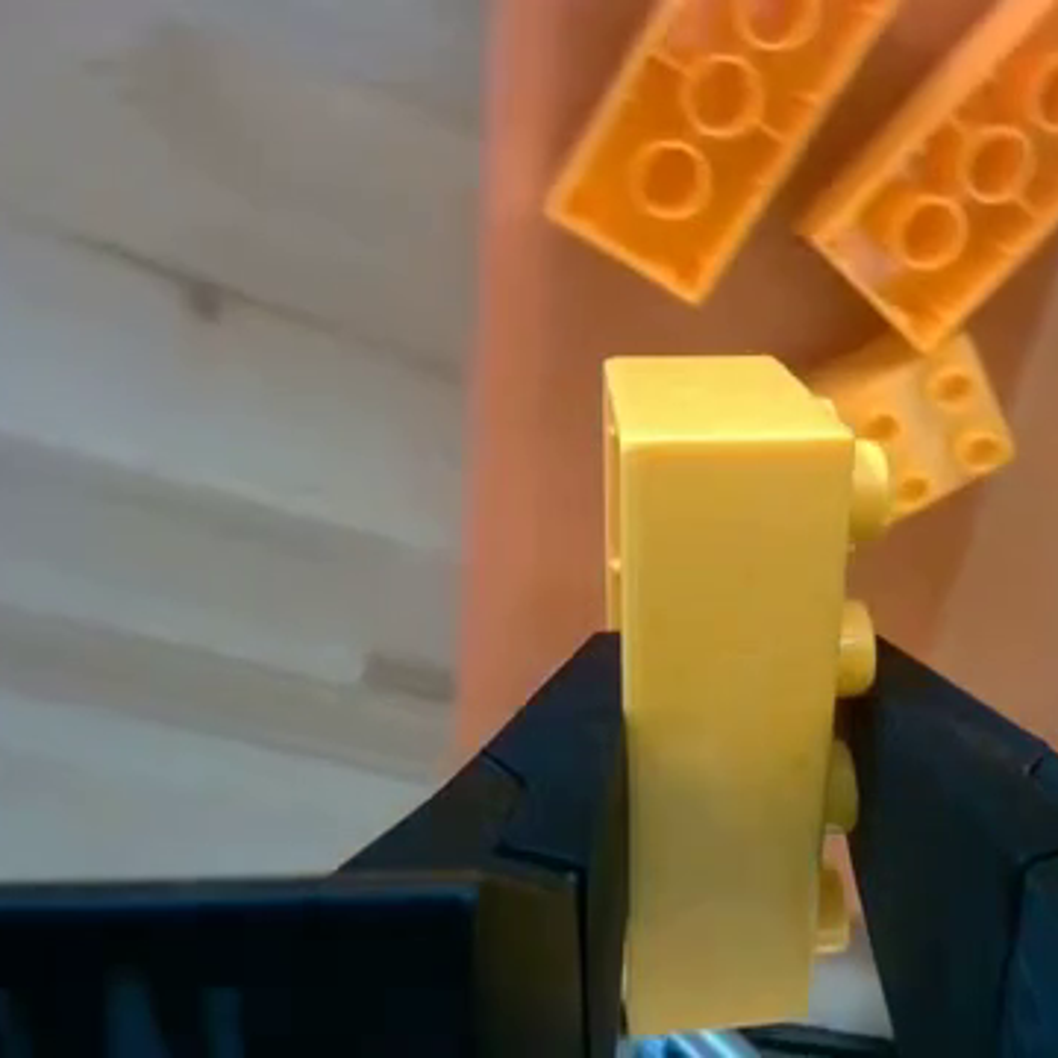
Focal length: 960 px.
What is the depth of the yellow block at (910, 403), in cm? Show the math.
Physical size ≈ 3.5 cm
Endpoints: (879, 340), (954, 490)
Size in the image = √((954 - 879)² + (490 - 340)²) = 168 px
Distance from the camera = focal length · physical size / size in the image = 960 · 3.5 / 168 = 20.0 cm
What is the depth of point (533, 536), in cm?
22.9
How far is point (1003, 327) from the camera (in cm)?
20.6
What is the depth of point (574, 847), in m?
0.062
